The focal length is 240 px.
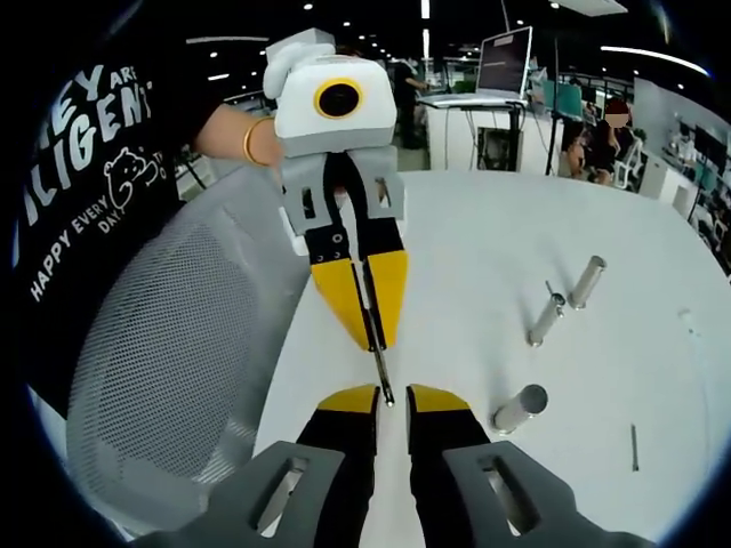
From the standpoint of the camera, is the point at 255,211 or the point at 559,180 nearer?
the point at 255,211

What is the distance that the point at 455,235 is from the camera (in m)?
0.327

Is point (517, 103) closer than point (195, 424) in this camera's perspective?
No

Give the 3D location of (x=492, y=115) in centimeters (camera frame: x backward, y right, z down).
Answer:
(-138.4, 85.0, -123.4)

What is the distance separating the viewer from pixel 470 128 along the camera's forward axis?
1514 millimetres

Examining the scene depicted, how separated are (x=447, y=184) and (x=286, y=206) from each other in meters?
0.403

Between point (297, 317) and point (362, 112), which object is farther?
point (297, 317)

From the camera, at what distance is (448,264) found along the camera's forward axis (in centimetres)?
28.9

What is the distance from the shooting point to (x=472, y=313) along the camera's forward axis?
233 millimetres

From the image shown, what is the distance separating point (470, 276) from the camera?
10.56 inches

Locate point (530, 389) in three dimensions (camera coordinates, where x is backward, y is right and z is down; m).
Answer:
(-0.112, 0.089, 0.066)

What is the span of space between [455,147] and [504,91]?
52.34 inches

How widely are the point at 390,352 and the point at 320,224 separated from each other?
13.8 cm

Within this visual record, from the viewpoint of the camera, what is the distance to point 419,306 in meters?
0.250

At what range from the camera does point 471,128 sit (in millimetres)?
1500

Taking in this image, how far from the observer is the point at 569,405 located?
141 mm

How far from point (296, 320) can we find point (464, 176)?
44.3 centimetres

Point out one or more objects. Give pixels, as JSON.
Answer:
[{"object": "grey mesh office chair", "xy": [161, 344]}, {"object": "dark flat monitor", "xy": [508, 58]}]
